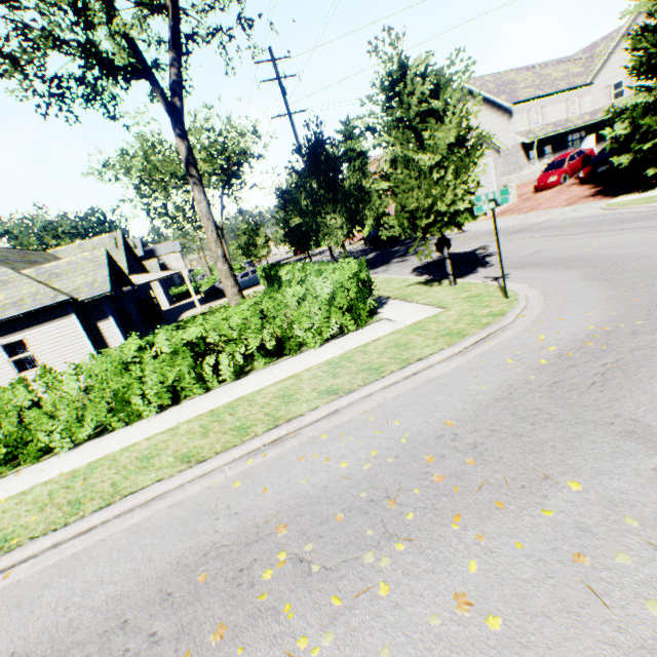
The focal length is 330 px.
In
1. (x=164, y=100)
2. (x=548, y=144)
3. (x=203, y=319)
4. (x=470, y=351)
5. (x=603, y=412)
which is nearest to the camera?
(x=603, y=412)

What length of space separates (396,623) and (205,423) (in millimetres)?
4958

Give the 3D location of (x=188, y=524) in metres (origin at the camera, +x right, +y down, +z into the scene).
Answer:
(-1.78, 2.48, 4.17)

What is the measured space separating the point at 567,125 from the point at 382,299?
34764 mm

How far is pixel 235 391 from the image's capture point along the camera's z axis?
24.8 ft

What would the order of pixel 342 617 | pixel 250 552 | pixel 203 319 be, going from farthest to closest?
1. pixel 203 319
2. pixel 250 552
3. pixel 342 617

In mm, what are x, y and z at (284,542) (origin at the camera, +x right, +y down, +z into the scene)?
(-461, 2260, 3469)

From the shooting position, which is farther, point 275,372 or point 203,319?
point 203,319

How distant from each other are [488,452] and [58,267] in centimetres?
1989

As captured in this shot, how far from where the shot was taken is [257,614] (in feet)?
9.39

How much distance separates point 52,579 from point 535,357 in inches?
287

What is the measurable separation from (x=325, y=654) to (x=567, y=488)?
2.53 meters

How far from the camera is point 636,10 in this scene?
13.3 metres

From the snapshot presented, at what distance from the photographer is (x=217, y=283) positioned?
3200cm

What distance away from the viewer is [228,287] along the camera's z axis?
1403 cm

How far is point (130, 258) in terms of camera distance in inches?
1155

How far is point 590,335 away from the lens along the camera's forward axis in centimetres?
540

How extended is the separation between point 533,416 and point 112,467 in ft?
22.5

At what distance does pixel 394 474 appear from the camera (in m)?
3.89

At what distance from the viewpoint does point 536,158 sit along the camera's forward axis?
32469mm

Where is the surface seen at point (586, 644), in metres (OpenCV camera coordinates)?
(1.63, 2.00, 2.08)

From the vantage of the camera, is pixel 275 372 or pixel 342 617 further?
pixel 275 372

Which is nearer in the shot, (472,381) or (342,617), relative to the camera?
(342,617)
